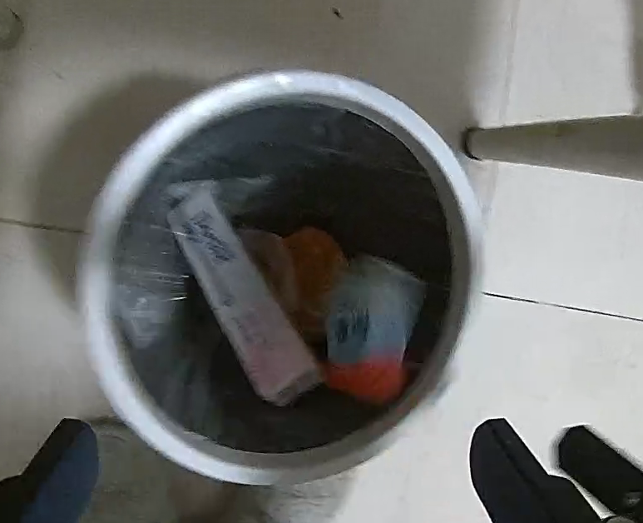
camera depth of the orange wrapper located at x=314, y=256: 47.4 centimeters
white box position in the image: x=239, y=311
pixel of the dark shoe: Not in view
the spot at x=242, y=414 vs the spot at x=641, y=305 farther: The spot at x=641, y=305
